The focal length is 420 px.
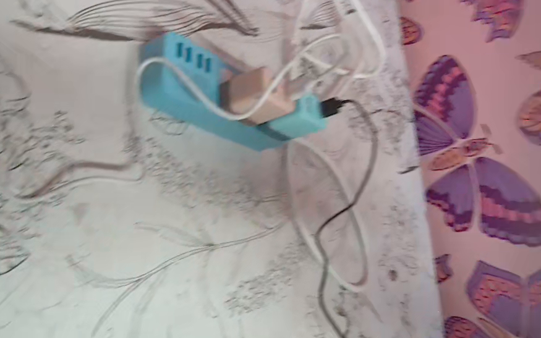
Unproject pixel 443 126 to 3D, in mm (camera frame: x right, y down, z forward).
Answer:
(290, -74, 824)

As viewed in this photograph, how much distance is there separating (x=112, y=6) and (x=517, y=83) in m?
0.689

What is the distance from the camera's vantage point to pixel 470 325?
76.1 centimetres

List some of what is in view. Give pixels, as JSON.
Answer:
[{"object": "blue power strip", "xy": [216, 96]}]

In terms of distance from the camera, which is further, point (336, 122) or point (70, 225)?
point (336, 122)

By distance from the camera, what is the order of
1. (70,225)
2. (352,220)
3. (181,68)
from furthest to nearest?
(352,220) → (181,68) → (70,225)

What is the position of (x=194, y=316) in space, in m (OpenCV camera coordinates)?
(-0.060, 0.104, 0.317)

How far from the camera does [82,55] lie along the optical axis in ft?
0.866

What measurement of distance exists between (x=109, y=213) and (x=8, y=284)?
0.250 ft

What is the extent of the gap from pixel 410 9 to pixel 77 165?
2.640ft

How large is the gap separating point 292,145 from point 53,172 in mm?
283

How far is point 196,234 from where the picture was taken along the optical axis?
331 mm

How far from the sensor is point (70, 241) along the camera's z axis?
0.240 meters

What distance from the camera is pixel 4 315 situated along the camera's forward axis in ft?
0.663

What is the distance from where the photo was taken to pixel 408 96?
82.0cm

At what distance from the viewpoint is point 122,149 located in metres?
0.282

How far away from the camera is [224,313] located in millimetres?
344

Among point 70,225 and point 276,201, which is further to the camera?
point 276,201
